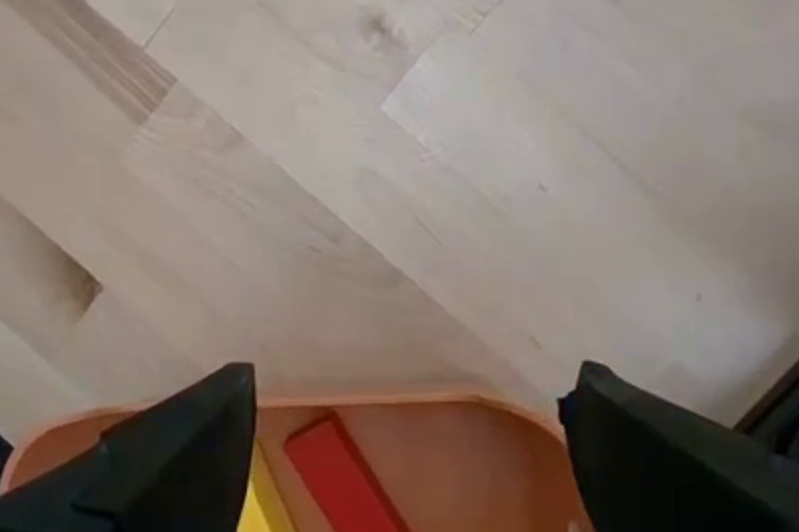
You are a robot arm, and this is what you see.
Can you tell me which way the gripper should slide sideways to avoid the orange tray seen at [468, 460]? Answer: left
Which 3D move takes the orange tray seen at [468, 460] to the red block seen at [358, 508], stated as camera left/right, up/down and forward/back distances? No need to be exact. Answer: 2in to the left / 1in down / 0in back
